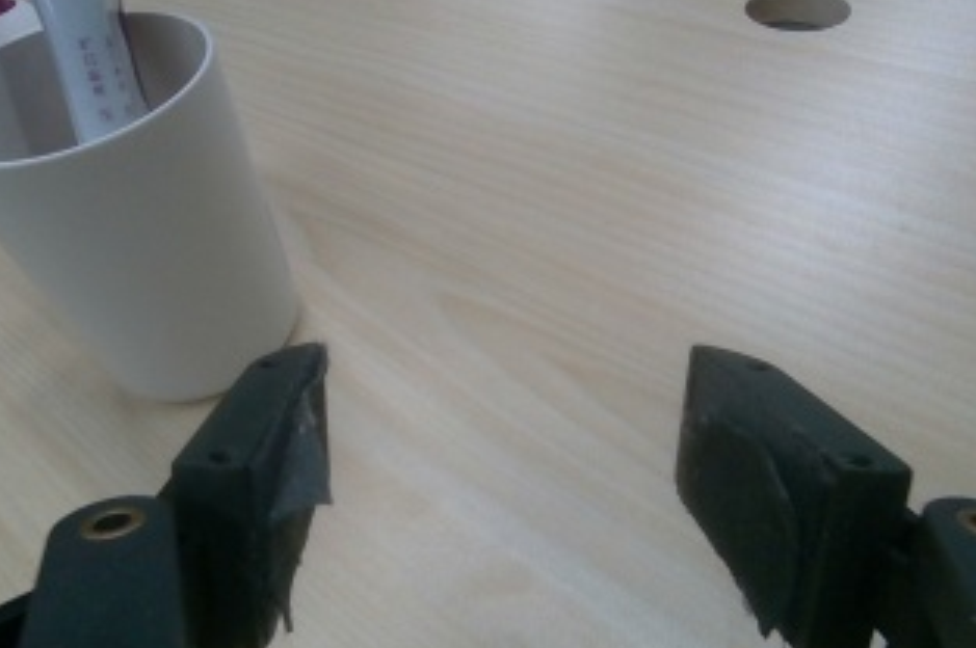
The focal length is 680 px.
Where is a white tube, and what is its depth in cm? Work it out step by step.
Position in the image: (82, 45)
Edges: (53, 58), (121, 35)
Apparent size = √((121 - 53)² + (58 - 35)²) = 72 px
Real size ≈ 1.7 cm
Distance = focal length · real size / apparent size = 680 · 1.7 / 72 = 16.1 cm
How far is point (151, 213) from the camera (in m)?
0.169
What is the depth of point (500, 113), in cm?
31.5
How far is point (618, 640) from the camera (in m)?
0.162
